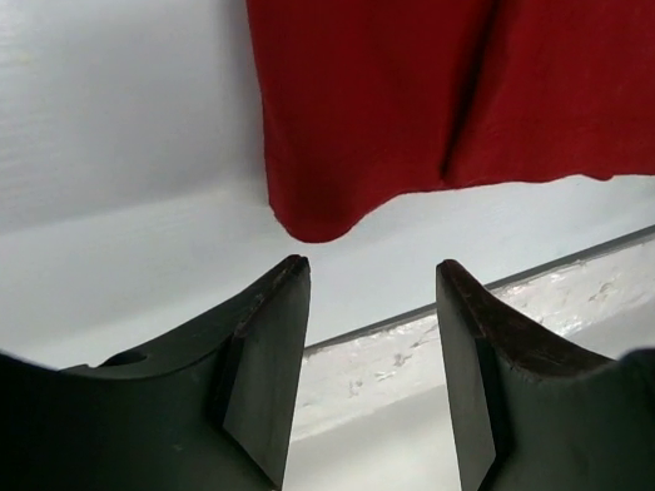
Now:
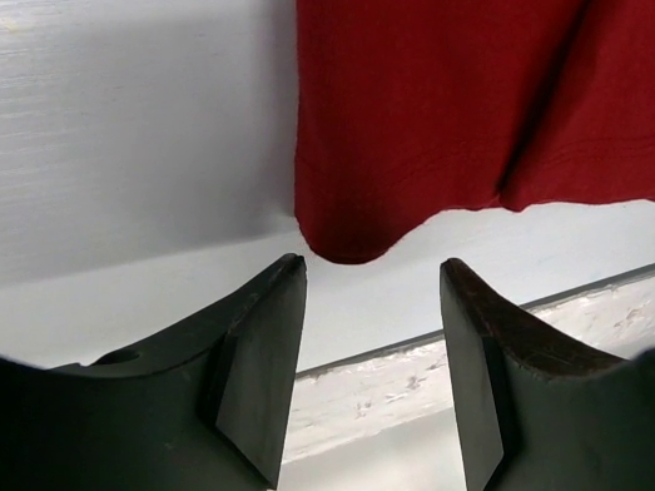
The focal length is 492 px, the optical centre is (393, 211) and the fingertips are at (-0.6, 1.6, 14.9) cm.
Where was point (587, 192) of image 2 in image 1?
[524, 170]
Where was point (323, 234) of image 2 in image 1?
[295, 219]
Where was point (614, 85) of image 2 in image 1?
[529, 71]
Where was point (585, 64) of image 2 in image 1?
[500, 54]
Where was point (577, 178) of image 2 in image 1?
[510, 157]
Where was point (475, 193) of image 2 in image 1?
[424, 177]
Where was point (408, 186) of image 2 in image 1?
[364, 170]
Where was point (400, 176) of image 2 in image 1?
[355, 162]
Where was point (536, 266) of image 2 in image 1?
[502, 243]
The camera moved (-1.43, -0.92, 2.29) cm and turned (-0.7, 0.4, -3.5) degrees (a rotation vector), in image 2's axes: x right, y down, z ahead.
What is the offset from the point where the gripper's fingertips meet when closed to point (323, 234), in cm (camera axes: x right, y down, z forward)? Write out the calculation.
In image 1: (295, 219)
Lens distortion: small
Without the rotation = (295, 219) rotated by (0.7, -0.4, 3.5) degrees = (291, 207)
Disparity in x = 291 - 323 = -32 px
Pixels from centre = 291 - 393 = -102 px
Depth = (focal length × move right - pixels from centre × move ahead) / disparity = (492 × (-1.43) - (-102) × 2.29) / (-32) = (-703.56 - (-233.58)) / (-32) = -469.98 / (-32) = 14.7 cm
Right of the camera = (x - centre x) × depth / focal length = (323 - 393) × 14.7 / 492 = -2.1 cm
Down from the camera = (y - centre y) × depth / focal length = (234 - 211) × 14.7 / 492 = 0.7 cm
Offset = (right, down, depth) - fingertips = (-2.1, 0.7, 14.7) - (-0.6, 1.6, 14.9) = (-1.5, -0.9, -0.2) cm
If I closed now, would that point be between the fingertips? maybe
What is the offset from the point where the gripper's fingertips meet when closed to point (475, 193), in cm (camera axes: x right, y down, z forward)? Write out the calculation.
In image 1: (424, 177)
Lens distortion: small
Without the rotation = (424, 177) rotated by (0.7, -0.4, 3.5) degrees = (423, 173)
Disparity in x = 423 - 475 = -52 px
Pixels from centre = 423 - 393 = 30 px
Depth = (focal length × move right - pixels from centre × move ahead) / disparity = (492 × (-1.43) - 30 × 2.29) / (-52) = (-703.56 - 68.7) / (-52) = -772.26 / (-52) = 14.9 cm
Right of the camera = (x - centre x) × depth / focal length = (475 - 393) × 14.9 / 492 = 2.5 cm
Down from the camera = (y - centre y) × depth / focal length = (193 - 211) × 14.9 / 492 = -0.5 cm
Offset = (right, down, depth) - fingertips = (2.5, -0.5, 14.9) - (-0.6, 1.6, 14.9) = (3.1, -2.1, 0.0) cm
If I closed now, would that point be between the fingertips? no
